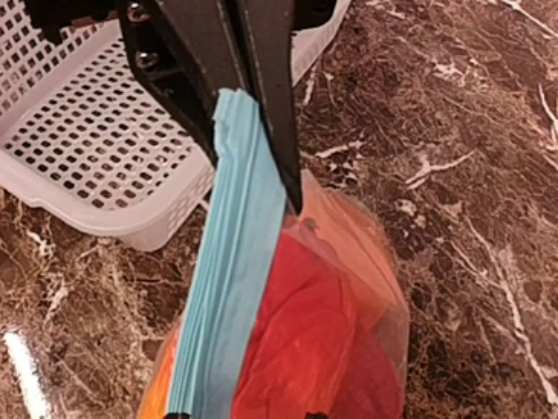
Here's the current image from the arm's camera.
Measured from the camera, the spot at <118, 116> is 41.3 centimeters away.
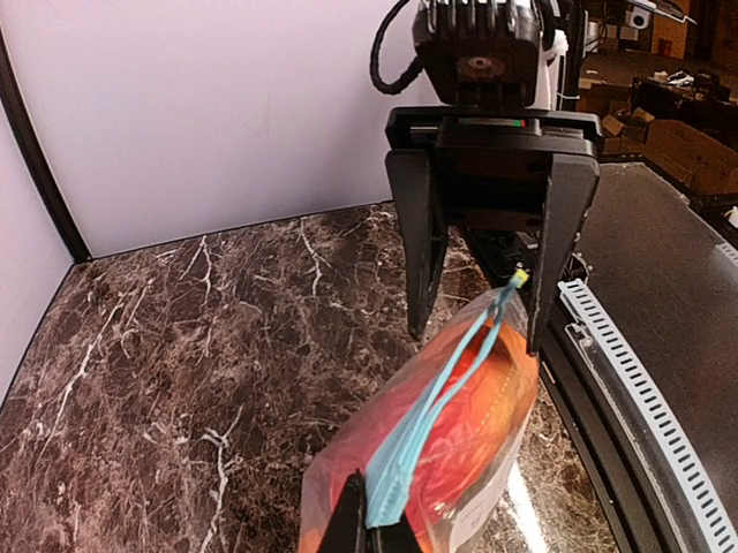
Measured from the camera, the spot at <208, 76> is 55.6 centimeters away.
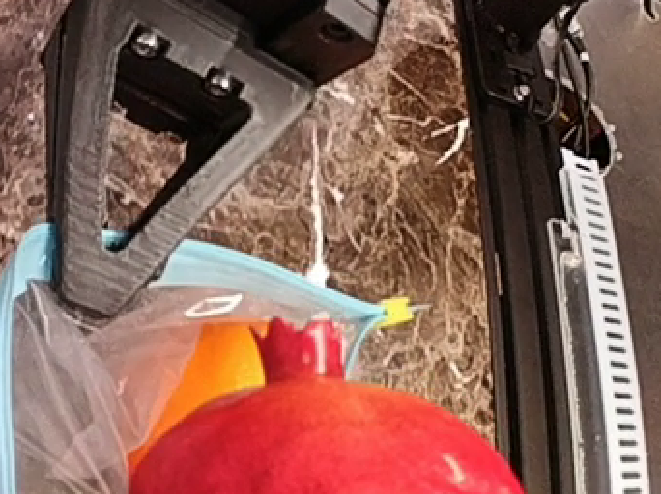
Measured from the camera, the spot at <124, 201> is 33.3 centimeters away.
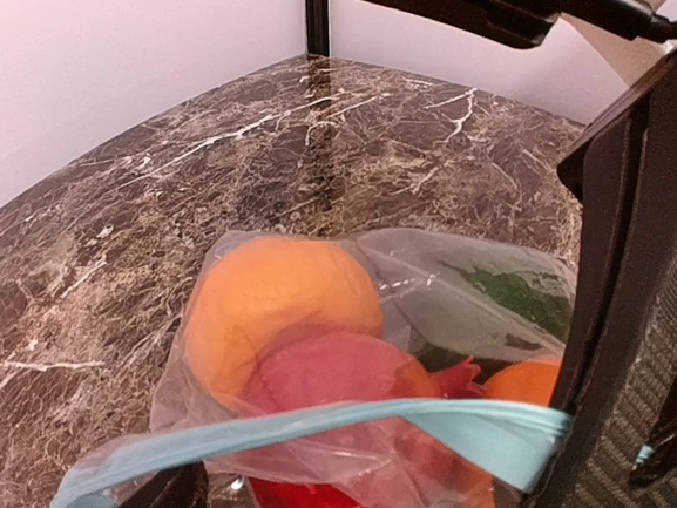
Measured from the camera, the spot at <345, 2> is 60.8 centimeters away.
